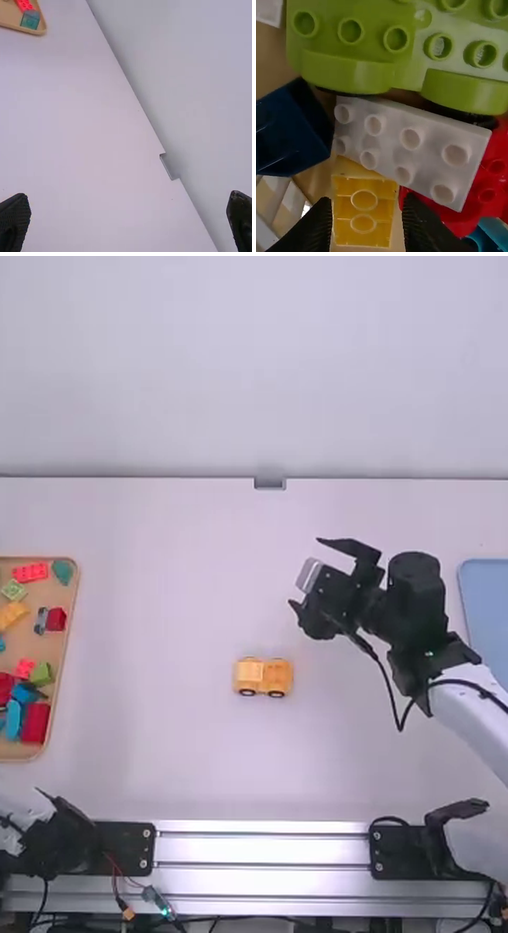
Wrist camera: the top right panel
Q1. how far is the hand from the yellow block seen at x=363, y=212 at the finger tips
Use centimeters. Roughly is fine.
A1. Roughly 1cm.

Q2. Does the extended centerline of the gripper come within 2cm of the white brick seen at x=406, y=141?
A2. no

